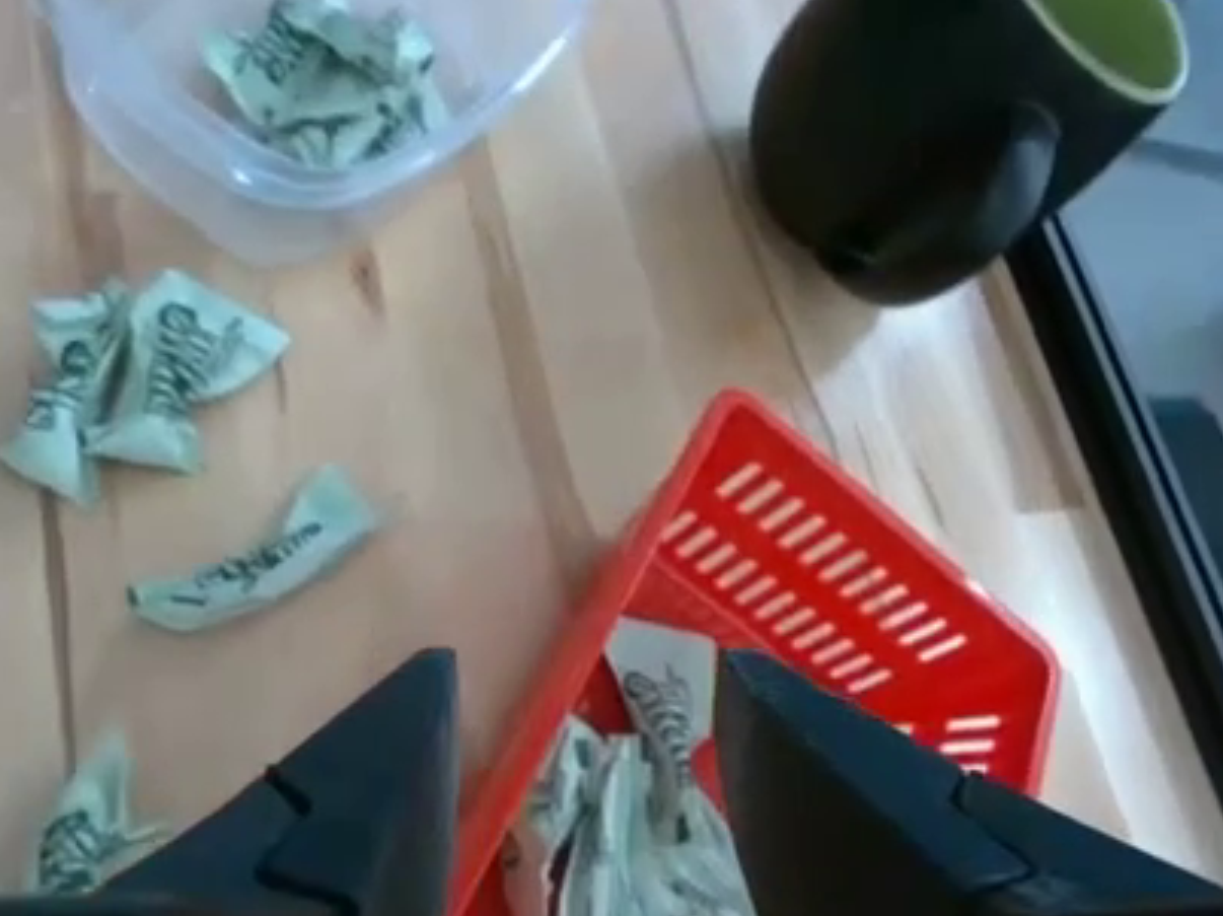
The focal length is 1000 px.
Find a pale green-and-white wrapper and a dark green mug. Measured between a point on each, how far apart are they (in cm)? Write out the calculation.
Pale green-and-white wrapper: at (193, 601), depth: about 20.8 cm
Dark green mug: at (950, 108), depth: about 27.3 cm
Offset across the image: about 22.9 cm
Depth offset = 27.3 - 20.8 = 6.5 cm
Straight-line distance = sqrt(offset across the image^2 + depth offset^2) = sqrt(22.9^2 + 6.5^2) = 23.8 cm
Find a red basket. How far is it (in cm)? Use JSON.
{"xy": [768, 558], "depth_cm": 25.6}
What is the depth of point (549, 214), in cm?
30.0
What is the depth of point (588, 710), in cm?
24.1
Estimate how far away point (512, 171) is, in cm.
30.0
